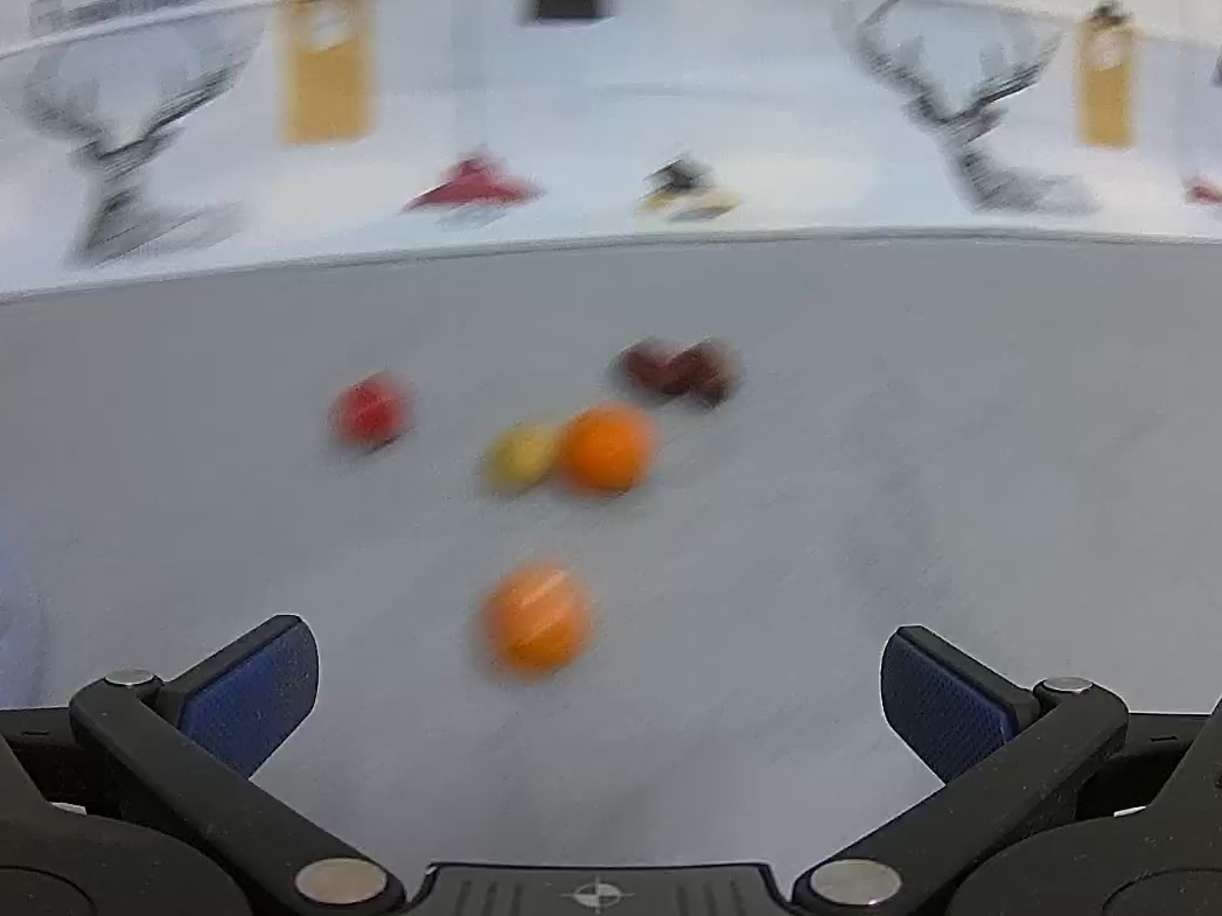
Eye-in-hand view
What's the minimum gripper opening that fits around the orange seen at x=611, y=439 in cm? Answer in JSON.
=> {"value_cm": 3.7}
